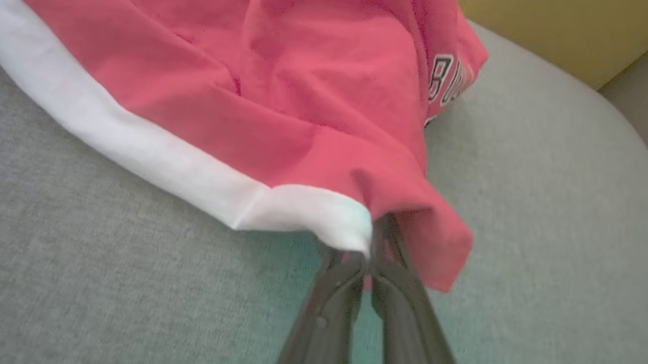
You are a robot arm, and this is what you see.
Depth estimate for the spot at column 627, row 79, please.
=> 18.4 inches
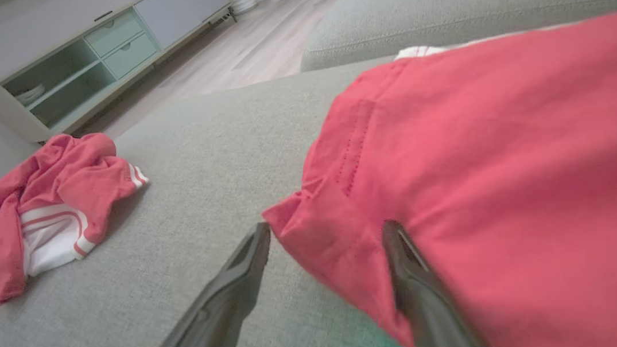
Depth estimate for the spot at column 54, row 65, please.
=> 71.2 inches
